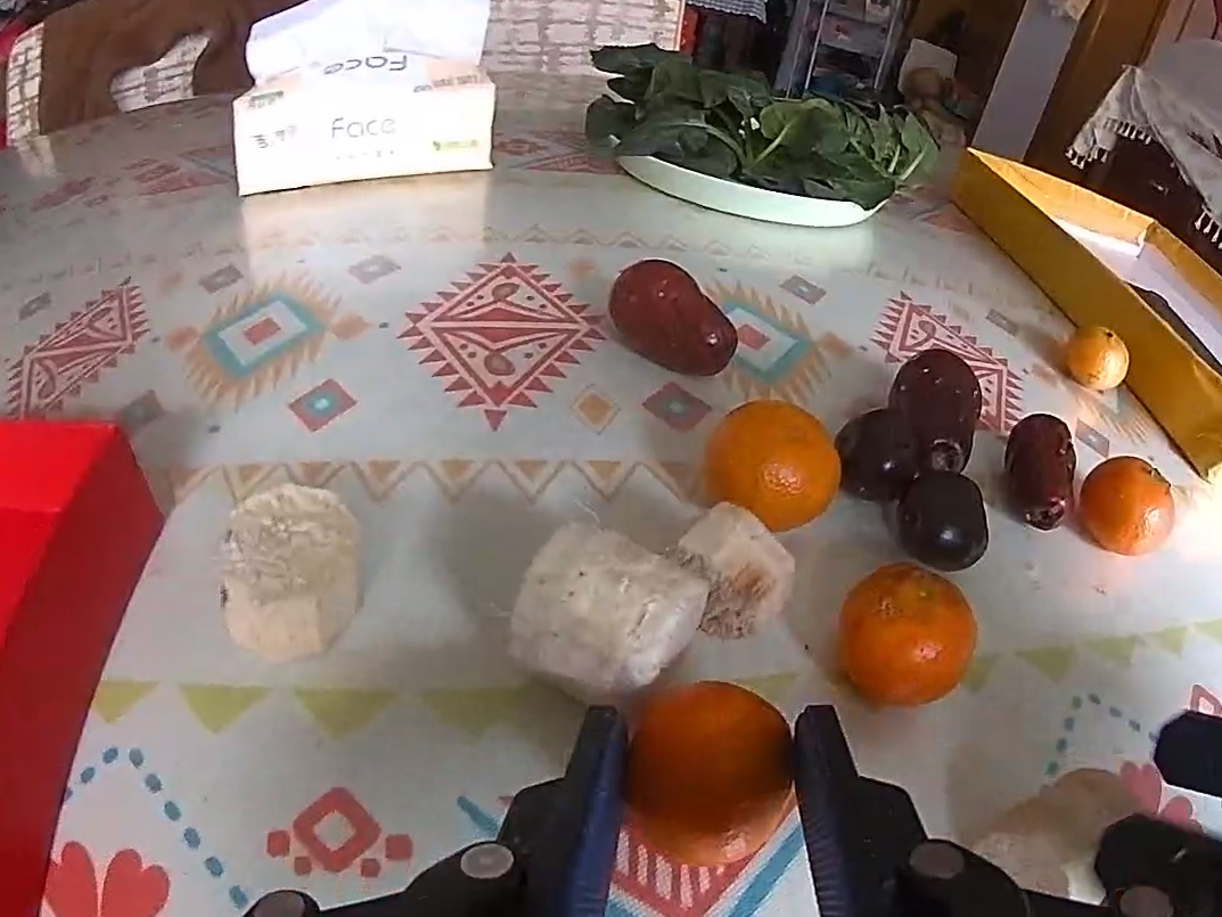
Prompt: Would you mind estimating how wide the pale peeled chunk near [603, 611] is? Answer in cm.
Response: 3 centimetres

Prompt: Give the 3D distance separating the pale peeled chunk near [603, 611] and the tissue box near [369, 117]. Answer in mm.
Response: 306 millimetres

